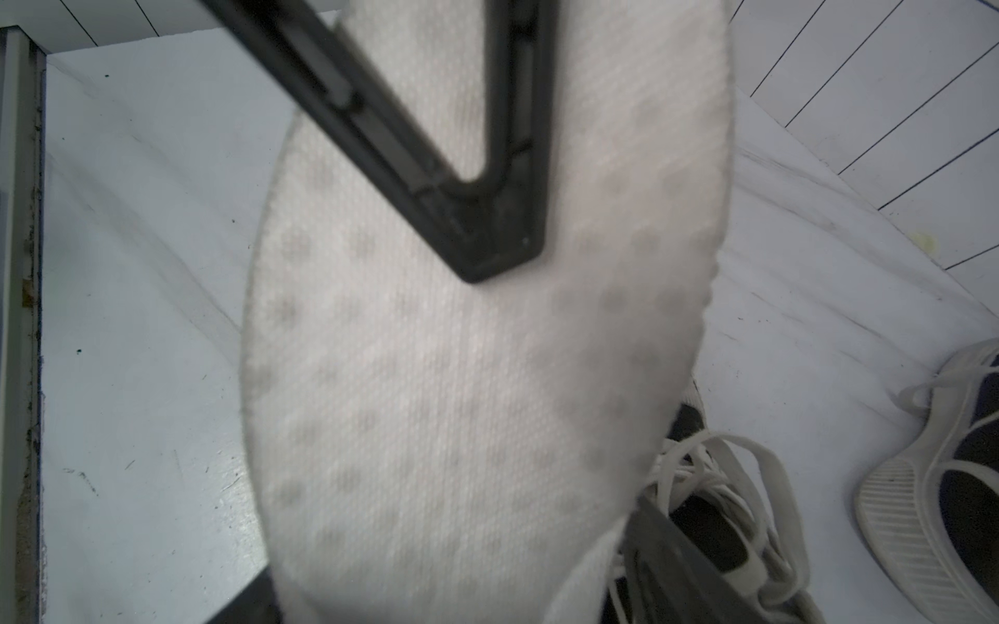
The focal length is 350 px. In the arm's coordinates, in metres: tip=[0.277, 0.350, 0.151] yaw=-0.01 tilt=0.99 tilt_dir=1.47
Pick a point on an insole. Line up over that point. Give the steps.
Insole: at (459, 378)
Spot straight below the gripper: (455, 520)
Gap right in the image ≈ -0.012 m
Gap up in the image ≈ 0.016 m
Image right, in the arm's axes = (cos(yaw), sin(yaw)) = (cos(-0.01), sin(-0.01)) = (1.000, -0.010)
Image up, in the arm's axes = (-sin(yaw), cos(yaw)) = (0.010, 1.000)
Move = gap right × image right + gap up × image up = -0.012 × (1.000, -0.010) + 0.016 × (0.010, 1.000) = (-0.012, 0.016) m
New position = tip + move = (0.277, 0.350) + (-0.012, 0.016) = (0.265, 0.366) m
Distance to move = √((-0.012)² + 0.016²) = 0.02000 m
Already lined up (within 0.02 m)? 0.02000 ≥ 0.02, so no
